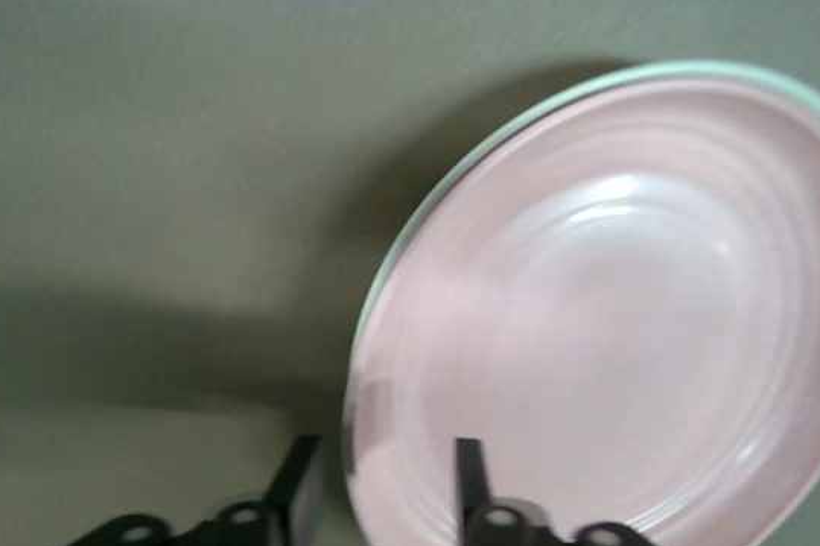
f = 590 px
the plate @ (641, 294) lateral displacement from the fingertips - 80 mm to the right.
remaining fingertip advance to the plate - 30 mm.
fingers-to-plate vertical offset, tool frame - 52 mm up.
